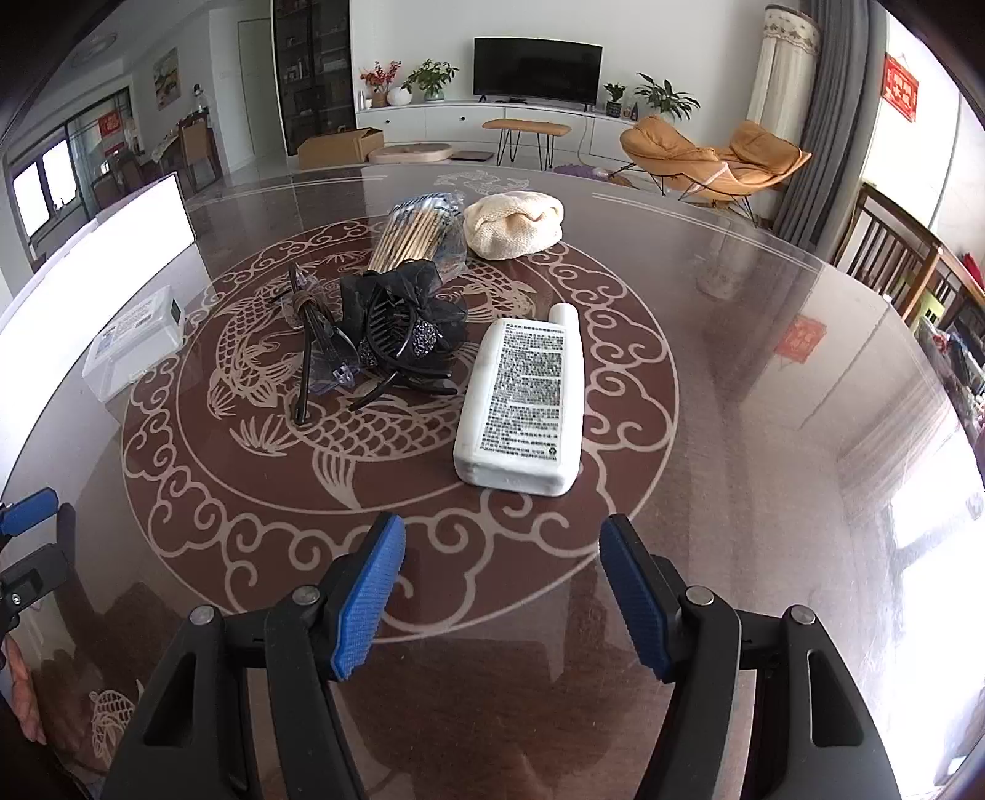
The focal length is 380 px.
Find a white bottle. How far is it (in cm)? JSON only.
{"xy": [518, 440], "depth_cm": 14.2}
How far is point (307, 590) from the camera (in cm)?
7.4
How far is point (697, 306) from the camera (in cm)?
23.7
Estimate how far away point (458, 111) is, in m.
2.016
